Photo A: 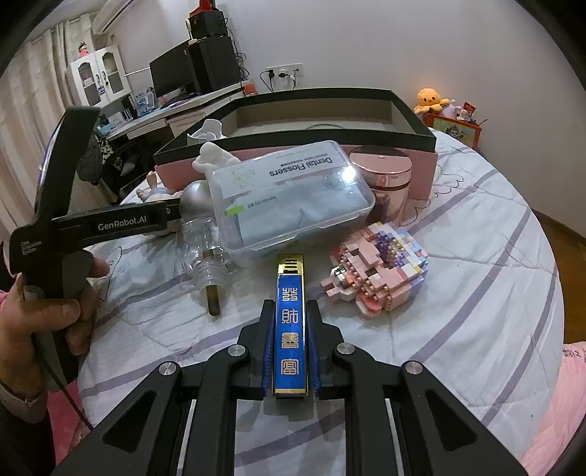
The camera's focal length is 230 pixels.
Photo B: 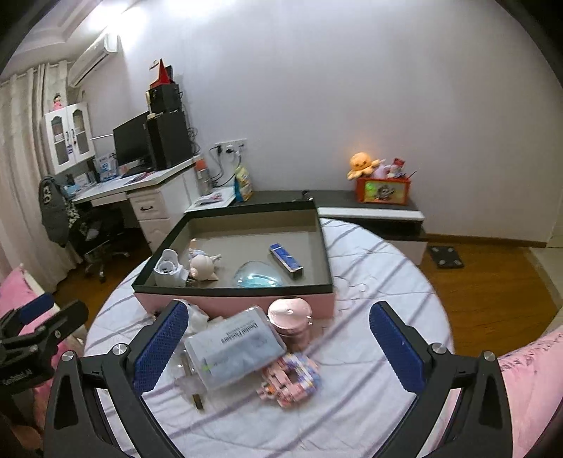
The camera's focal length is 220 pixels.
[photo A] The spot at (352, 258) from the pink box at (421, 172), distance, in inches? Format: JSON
{"result_in": 4.2}
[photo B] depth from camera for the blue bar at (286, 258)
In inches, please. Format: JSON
{"result_in": 13.4}
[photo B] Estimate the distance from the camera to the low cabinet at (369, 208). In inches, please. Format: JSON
{"result_in": 45.6}
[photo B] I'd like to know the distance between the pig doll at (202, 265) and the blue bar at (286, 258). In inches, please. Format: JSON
{"result_in": 5.2}
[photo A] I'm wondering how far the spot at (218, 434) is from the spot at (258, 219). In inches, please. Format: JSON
{"result_in": 3.9}
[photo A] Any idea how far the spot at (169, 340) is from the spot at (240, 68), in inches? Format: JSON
{"result_in": 64.5}
